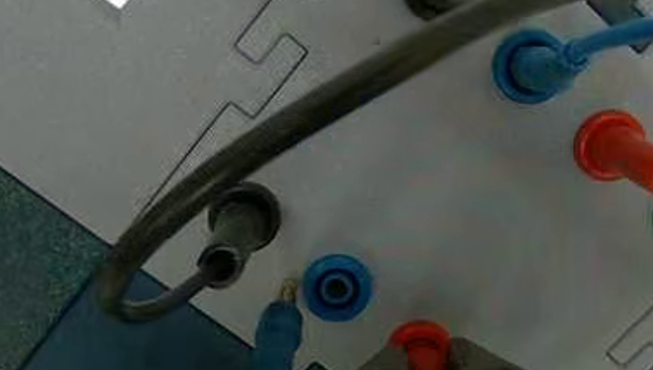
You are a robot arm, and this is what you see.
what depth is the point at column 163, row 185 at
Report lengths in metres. 0.138 metres
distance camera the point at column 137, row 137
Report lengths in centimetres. 13.6 centimetres
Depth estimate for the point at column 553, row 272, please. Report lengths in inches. 5.5 inches
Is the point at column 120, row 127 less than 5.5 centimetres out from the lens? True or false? False
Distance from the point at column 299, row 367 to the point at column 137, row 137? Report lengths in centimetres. 5.5 centimetres
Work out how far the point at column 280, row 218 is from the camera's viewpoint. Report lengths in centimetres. 13.8 centimetres
